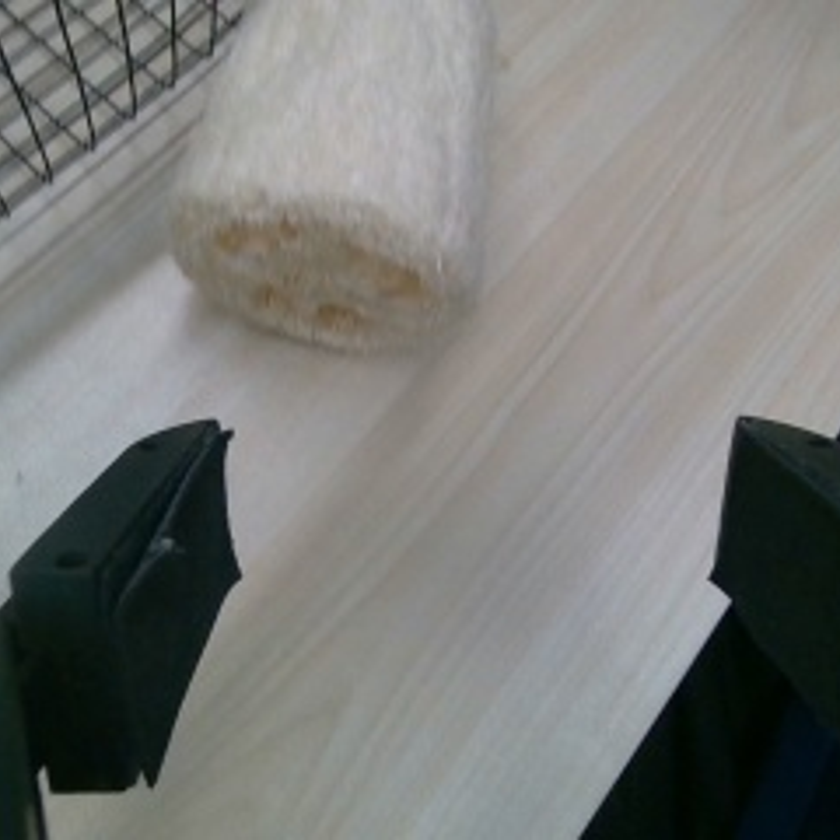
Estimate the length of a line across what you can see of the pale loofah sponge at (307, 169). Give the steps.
Actual size ≈ 5.8 cm
Opposite edges: (182, 163), (479, 178)
Size in pixels = √((479 - 182)² + (178 - 163)²) = 297 px
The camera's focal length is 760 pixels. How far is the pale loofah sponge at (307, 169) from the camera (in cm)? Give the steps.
Depth = focal length · actual size / size in pixels = 760 · 5.8 / 297 = 14.8 cm
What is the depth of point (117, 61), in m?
0.194
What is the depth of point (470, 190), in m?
0.153
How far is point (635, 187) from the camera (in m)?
0.228
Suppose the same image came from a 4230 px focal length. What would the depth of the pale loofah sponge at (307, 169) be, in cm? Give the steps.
Depth = focal length · actual size / size in pixels = 4230 · 5.8 / 297 = 82.6 cm
